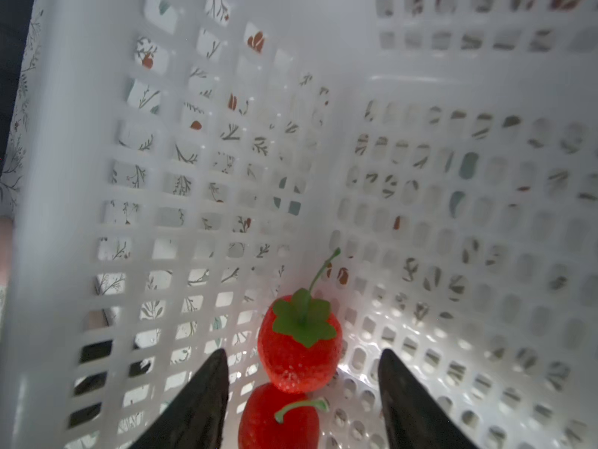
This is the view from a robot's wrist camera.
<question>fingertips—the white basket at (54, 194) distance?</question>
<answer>90 millimetres.</answer>
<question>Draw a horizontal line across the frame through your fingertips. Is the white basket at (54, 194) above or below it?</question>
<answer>Above.</answer>
